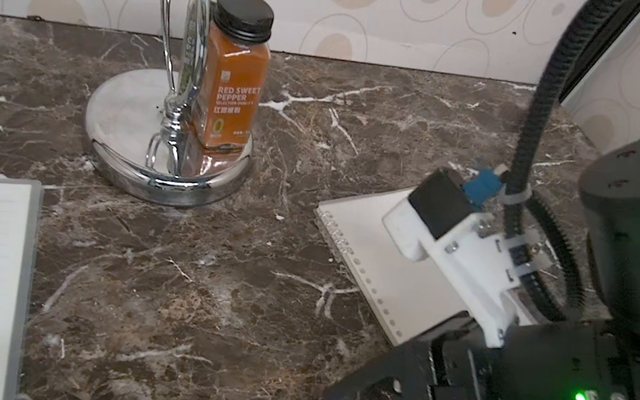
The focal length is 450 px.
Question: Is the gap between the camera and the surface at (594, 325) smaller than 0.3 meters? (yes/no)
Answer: Yes.

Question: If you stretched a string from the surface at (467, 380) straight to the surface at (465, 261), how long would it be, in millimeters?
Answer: 61

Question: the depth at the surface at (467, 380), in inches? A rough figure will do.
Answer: 8

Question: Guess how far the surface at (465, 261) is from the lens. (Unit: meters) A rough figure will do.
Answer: 0.25

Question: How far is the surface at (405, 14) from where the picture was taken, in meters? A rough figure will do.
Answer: 0.65

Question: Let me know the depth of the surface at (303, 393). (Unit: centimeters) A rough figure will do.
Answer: 30

